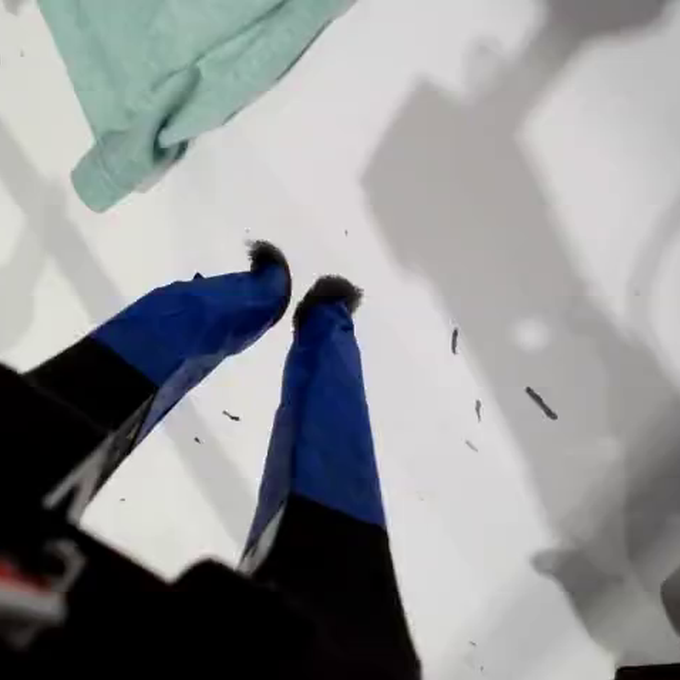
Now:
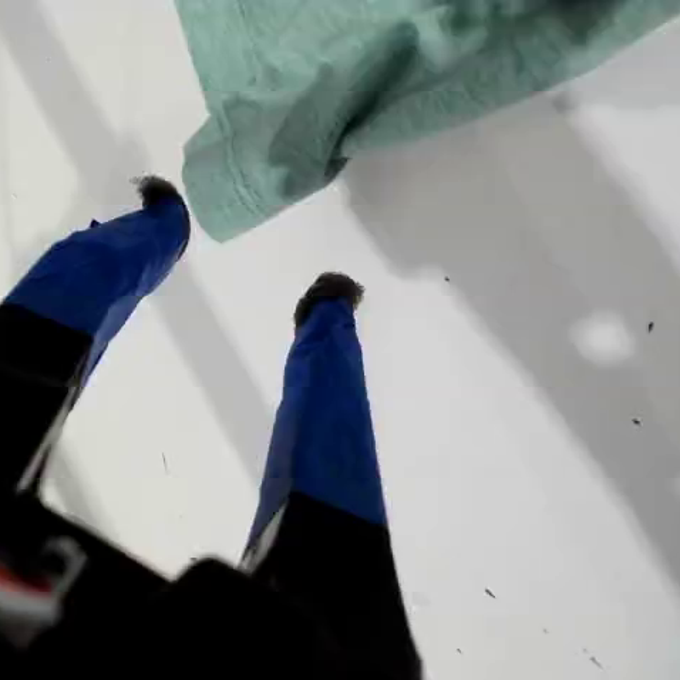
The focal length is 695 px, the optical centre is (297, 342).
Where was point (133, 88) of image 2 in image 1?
[55, 147]
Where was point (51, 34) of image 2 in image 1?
[2, 121]
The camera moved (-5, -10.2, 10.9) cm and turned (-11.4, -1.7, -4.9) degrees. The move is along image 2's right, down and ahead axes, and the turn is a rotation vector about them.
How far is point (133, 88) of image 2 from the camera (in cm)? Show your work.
Match in image 1: (55, 147)
Lens distortion: small
With the camera's turn undone = (55, 147) rotated by (11.4, 1.7, 4.9) degrees = (84, -32)
Shift in y = -32 - 88 = -120 px
Pixels from centre = -32 - 342 = -374 px
Depth = (focal length × move down - pixels from centre × move ahead) / shift = (695 × (-10.2) - (-374) × 10.9) / (-120) = (-7089 - (-4076.6)) / (-120) = -3012.4 / (-120) = 25.1 cm
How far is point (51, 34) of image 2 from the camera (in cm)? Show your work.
Match in image 1: (2, 121)
Lens distortion: small
With the camera's turn undone = (2, 121) rotated by (11.4, 1.7, 4.9) degrees = (28, -66)
Shift in y = -66 - 34 = -100 px
Pixels from centre = -66 - 342 = -408 px
Depth = (focal length × move down - pixels from centre × move ahead) / shift = (695 × (-10.2) - (-408) × 10.9) / (-100) = (-7089 - (-4447.2)) / (-100) = -2641.8 / (-100) = 26.4 cm
